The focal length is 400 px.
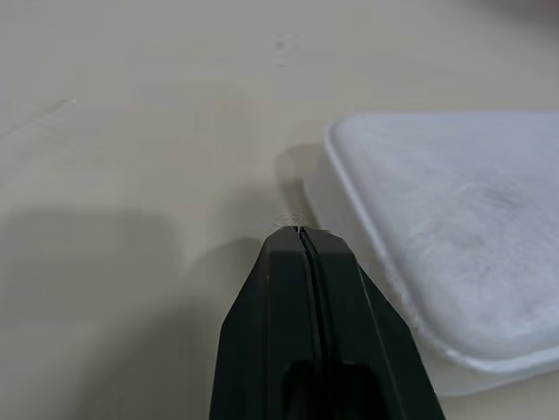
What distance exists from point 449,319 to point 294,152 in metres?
0.090

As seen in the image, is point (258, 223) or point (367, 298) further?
point (258, 223)

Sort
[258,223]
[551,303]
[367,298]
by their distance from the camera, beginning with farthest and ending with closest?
[258,223], [551,303], [367,298]

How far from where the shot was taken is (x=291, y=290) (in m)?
0.067

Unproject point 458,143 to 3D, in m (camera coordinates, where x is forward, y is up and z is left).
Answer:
(0.125, 0.021, -0.056)

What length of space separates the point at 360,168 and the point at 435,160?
2.4 centimetres

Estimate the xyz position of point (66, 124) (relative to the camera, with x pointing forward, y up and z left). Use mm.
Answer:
(147, 32, 79)

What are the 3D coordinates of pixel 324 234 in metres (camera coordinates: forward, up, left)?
(0.086, -0.005, -0.010)

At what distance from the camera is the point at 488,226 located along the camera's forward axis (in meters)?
0.104

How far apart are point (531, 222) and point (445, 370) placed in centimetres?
4.7

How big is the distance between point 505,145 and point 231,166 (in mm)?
92

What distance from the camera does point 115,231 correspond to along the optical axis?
0.403 feet

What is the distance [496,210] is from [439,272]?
3.1cm

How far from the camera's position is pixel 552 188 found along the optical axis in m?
0.119

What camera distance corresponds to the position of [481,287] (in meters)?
0.092

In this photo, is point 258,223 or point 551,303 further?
point 258,223

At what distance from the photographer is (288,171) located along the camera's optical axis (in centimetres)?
15.1

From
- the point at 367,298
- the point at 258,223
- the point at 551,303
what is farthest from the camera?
the point at 258,223

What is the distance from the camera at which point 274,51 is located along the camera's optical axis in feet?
0.656

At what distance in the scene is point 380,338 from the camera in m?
0.061

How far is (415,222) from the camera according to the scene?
0.331ft

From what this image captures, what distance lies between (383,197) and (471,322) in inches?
1.44
